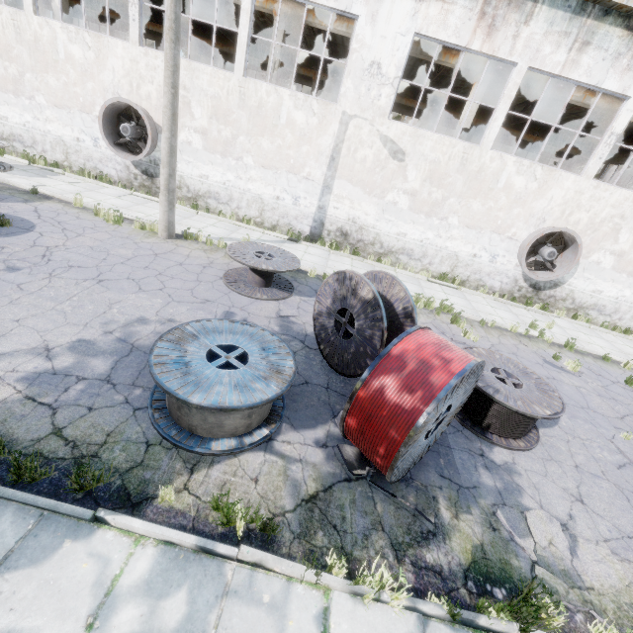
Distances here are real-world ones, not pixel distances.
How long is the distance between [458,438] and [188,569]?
4644 millimetres

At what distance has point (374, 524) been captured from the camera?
398 centimetres

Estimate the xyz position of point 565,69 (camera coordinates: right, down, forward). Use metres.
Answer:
(8.50, -8.44, 10.82)

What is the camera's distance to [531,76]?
1323 centimetres

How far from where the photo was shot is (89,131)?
533 inches

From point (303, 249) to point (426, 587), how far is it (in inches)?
452

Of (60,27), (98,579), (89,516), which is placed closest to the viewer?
(98,579)

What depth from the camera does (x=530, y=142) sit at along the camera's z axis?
2480 cm

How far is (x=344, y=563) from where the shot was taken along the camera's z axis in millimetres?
3264

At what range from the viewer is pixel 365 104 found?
39.2 feet

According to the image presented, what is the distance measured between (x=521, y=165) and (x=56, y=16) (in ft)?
69.5

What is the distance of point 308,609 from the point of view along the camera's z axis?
309 cm

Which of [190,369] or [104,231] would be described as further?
[104,231]

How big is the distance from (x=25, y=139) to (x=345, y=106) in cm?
1416

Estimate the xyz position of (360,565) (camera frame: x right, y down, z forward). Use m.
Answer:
(0.49, 2.79, 3.55)

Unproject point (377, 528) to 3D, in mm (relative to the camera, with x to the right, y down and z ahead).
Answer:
(759, 2647, 3949)

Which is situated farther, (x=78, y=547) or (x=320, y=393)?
(x=320, y=393)

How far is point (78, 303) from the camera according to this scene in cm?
633

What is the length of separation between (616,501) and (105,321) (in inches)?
380

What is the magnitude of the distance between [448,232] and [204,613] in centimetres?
1415

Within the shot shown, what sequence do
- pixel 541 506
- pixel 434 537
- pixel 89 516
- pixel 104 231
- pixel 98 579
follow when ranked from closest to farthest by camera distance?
1. pixel 98 579
2. pixel 89 516
3. pixel 434 537
4. pixel 541 506
5. pixel 104 231

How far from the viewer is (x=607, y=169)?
2286 cm

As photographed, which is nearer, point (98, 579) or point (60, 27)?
point (98, 579)
